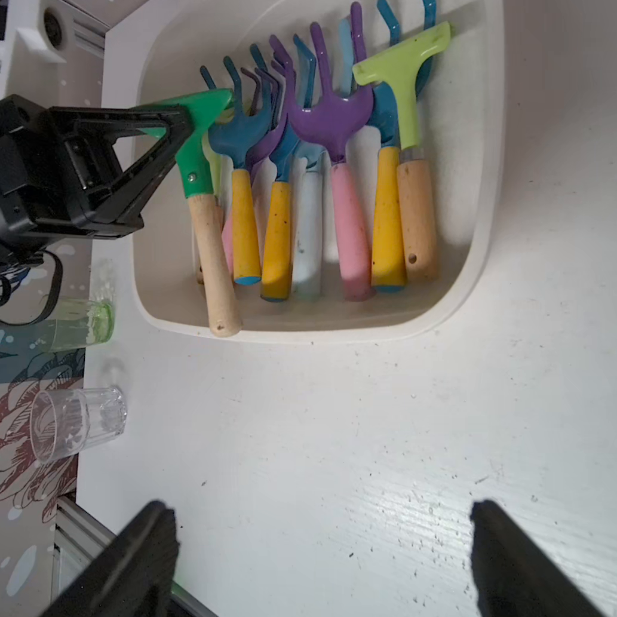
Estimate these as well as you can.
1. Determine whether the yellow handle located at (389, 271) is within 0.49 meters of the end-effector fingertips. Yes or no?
Yes.
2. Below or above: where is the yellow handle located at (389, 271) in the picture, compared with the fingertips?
The yellow handle located at (389, 271) appears above the fingertips in the picture.
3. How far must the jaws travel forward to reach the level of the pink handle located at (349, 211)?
The pink handle located at (349, 211) is 9.7 inches ahead.
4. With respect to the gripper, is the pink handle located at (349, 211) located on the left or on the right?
Right, as far as I can tell.
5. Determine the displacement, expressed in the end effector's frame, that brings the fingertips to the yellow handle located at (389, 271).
Using the gripper's own axes, the move from the fingertips to the yellow handle located at (389, 271) is 2.0 inches to the right, 1.3 inches down and 8.2 inches forward.
